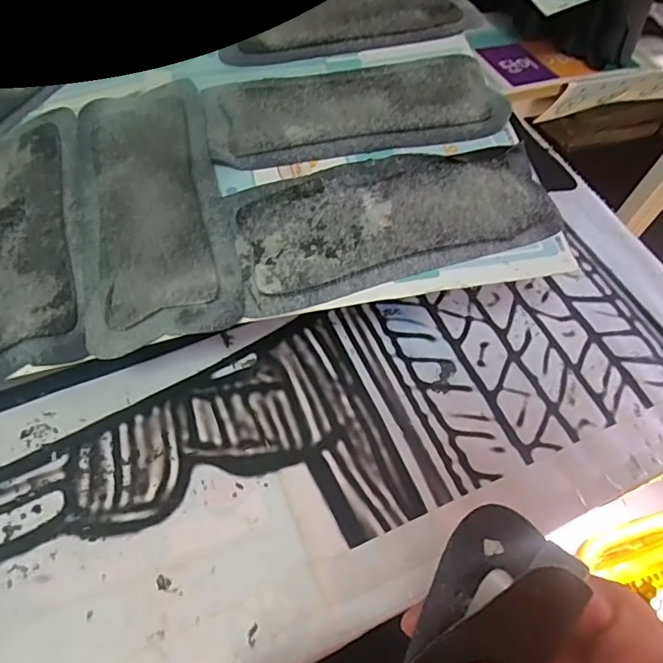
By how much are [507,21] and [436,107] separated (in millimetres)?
476

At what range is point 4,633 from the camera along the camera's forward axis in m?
0.258

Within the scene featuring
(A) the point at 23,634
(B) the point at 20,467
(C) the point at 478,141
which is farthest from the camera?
(C) the point at 478,141

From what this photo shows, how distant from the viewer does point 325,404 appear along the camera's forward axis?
0.350 m

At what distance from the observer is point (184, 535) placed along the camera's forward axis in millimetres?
292

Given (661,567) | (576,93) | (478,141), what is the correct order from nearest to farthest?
(478,141) → (576,93) → (661,567)

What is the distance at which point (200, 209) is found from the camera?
0.349 m

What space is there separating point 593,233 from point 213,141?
13.89 inches

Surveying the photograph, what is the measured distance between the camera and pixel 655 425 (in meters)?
0.372

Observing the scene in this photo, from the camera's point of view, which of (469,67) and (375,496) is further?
(469,67)

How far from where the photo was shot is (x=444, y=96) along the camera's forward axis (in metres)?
0.410

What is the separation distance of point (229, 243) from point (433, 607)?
0.236 metres

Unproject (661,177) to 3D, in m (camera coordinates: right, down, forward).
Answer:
(0.728, -0.339, 1.148)

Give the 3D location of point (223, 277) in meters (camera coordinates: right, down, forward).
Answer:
(-0.066, -0.033, 0.321)

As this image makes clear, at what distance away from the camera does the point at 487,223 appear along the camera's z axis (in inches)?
13.68

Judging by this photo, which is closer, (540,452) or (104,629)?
(104,629)

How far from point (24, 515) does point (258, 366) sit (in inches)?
6.32

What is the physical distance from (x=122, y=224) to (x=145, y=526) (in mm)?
194

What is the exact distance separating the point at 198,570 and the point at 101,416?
11.5cm

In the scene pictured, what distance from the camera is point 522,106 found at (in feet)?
2.338

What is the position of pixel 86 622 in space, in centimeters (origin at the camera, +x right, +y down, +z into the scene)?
(-12.5, 14.8, 26.4)

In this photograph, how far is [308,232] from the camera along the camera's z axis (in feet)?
1.078

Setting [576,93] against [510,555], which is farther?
[576,93]
